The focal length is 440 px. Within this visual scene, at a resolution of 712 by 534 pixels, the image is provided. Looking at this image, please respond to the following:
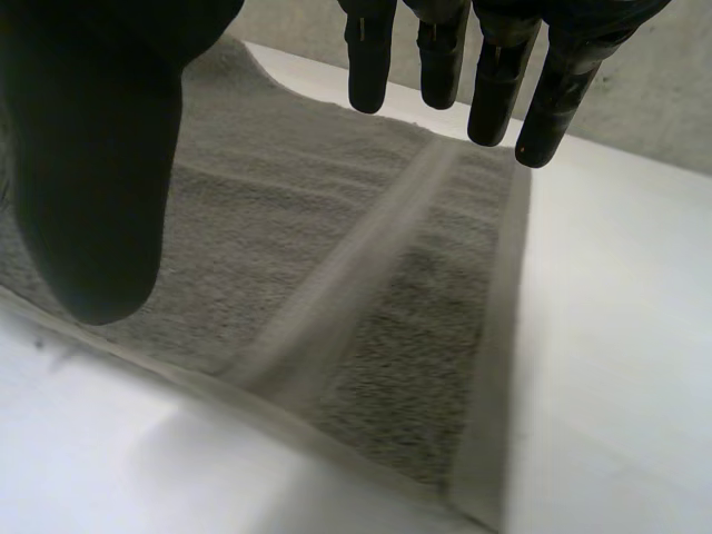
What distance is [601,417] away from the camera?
0.182 metres

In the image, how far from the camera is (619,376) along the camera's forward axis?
20.2 cm

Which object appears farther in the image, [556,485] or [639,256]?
[639,256]

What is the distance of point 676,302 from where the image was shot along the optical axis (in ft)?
0.859

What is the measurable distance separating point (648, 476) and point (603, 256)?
0.549ft

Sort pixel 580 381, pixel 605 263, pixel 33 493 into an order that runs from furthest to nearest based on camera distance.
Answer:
1. pixel 605 263
2. pixel 580 381
3. pixel 33 493

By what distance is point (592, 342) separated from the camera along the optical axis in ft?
0.714

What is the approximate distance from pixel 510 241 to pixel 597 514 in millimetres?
174

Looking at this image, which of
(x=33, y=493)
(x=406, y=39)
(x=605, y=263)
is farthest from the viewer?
(x=406, y=39)

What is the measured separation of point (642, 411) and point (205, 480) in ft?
0.590

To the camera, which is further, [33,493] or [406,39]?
[406,39]

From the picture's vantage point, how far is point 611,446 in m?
0.172

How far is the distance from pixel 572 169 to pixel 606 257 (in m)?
0.194

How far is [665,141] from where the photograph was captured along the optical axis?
554mm

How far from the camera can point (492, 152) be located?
43.9 cm

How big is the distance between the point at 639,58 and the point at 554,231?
382 millimetres

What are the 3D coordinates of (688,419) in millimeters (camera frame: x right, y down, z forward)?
(146, 68, 188)

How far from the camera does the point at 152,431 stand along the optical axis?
151 millimetres

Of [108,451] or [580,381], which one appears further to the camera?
[580,381]

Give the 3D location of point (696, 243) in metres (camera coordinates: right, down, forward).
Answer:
(0.275, -0.016, 0.345)

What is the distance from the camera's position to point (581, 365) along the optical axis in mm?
204

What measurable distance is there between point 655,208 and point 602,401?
291 millimetres

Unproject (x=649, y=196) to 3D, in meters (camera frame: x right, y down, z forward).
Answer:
(0.293, -0.066, 0.428)
